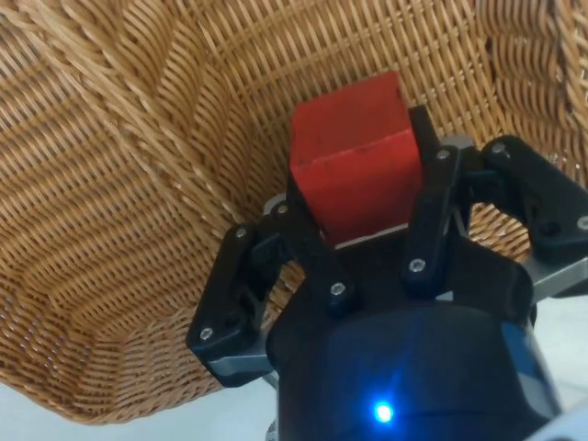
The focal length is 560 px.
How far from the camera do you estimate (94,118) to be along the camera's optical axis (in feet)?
0.98

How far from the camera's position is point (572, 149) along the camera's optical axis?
283 millimetres

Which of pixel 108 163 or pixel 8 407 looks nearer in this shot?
pixel 108 163

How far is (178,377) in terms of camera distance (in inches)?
15.73

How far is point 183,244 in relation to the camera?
371mm

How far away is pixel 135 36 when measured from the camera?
231 millimetres

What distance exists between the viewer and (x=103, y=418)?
0.41m

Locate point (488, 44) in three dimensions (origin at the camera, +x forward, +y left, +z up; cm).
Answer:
(29.2, -10.0, 9.6)

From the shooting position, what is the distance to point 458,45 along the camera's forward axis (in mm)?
289

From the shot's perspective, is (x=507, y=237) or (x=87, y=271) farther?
(x=87, y=271)

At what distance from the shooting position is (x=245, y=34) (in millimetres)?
272

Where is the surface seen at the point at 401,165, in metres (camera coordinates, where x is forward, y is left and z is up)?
(0.183, -0.034, 0.021)

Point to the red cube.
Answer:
[349,139]

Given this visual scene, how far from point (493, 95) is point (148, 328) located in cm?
29.1

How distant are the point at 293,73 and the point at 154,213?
12.8cm

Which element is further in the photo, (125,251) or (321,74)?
(125,251)

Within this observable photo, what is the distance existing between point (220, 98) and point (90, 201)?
115mm

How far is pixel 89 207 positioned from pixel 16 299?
93 mm
